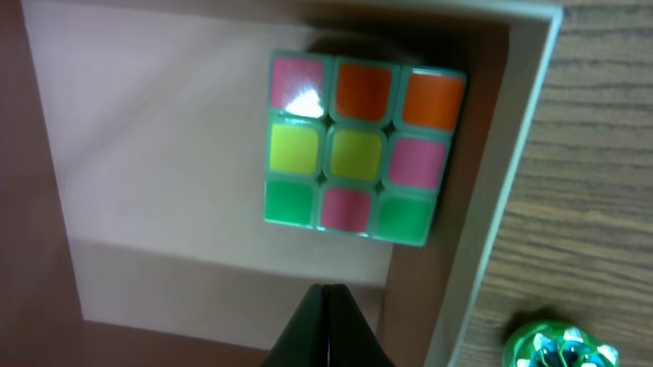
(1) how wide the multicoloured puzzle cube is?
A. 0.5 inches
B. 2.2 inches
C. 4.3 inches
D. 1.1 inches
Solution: B.
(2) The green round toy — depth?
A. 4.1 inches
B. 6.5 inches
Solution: B.
